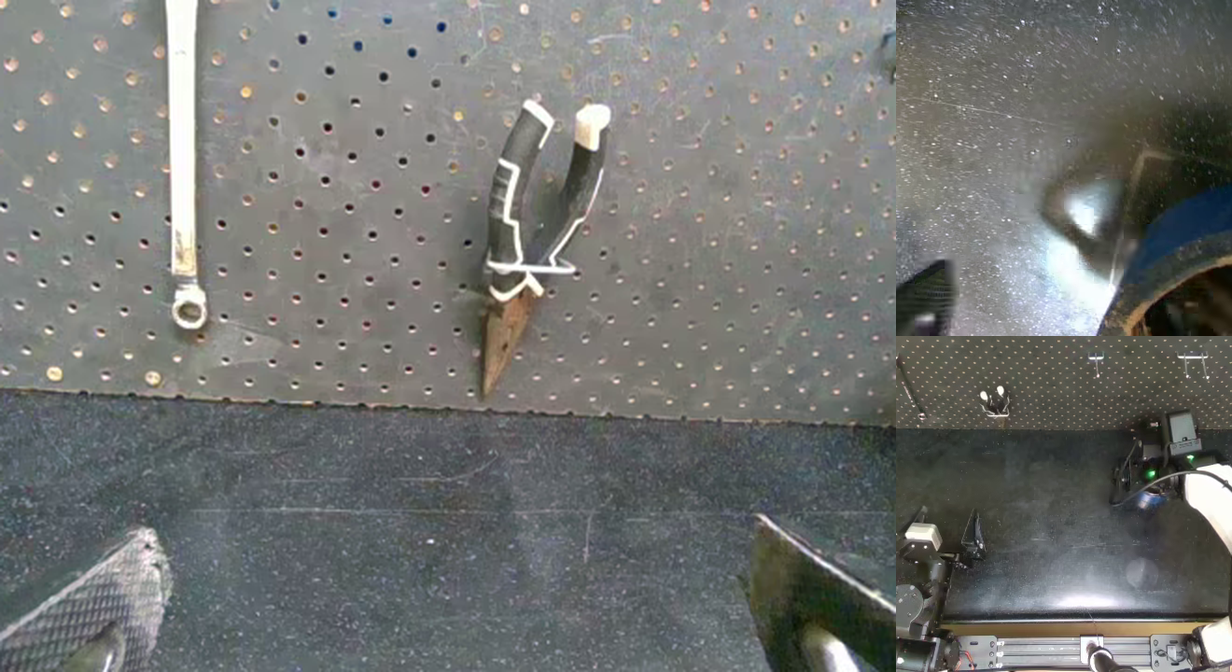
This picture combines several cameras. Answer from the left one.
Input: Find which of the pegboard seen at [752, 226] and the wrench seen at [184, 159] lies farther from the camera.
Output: The pegboard.
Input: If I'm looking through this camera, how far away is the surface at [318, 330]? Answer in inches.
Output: About 14 in.
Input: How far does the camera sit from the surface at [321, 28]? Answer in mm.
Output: About 282 mm.
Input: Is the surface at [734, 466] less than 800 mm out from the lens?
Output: Yes.
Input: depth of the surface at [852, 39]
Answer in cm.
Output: About 31 cm.
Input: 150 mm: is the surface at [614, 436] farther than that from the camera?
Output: Yes.
